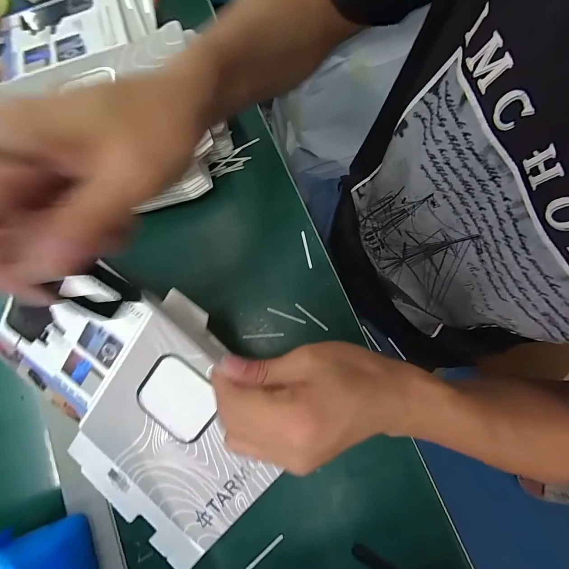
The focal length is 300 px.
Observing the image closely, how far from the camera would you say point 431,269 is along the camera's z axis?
0.30m

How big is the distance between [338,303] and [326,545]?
23.1 cm

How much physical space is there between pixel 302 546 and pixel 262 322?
0.21 meters

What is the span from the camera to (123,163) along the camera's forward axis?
0.402ft

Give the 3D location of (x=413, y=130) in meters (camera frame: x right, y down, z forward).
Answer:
(0.103, -0.123, 0.237)

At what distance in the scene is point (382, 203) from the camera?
30.9 cm

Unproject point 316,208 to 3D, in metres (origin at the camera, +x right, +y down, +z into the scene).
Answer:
(0.051, -0.118, 0.463)

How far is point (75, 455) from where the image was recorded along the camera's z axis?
11.37 inches

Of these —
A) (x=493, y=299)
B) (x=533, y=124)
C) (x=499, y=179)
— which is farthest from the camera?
(x=493, y=299)

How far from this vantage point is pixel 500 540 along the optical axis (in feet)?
3.91

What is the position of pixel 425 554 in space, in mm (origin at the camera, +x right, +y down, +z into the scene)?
(127, 244, 267)

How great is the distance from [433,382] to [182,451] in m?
0.22

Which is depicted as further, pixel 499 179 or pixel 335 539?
pixel 335 539

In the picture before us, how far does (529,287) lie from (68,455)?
42.1 centimetres

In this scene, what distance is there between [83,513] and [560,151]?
0.46 m

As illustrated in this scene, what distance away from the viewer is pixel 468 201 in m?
0.22

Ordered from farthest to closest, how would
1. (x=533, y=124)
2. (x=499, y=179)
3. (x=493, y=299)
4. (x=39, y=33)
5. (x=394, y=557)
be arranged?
(x=39, y=33)
(x=394, y=557)
(x=493, y=299)
(x=499, y=179)
(x=533, y=124)

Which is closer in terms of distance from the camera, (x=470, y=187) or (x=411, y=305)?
(x=470, y=187)

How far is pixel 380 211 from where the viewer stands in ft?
1.04

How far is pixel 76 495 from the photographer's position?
28.6cm

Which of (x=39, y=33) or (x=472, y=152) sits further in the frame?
(x=39, y=33)

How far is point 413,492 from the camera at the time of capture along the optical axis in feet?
1.01

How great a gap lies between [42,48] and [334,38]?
33.2 centimetres
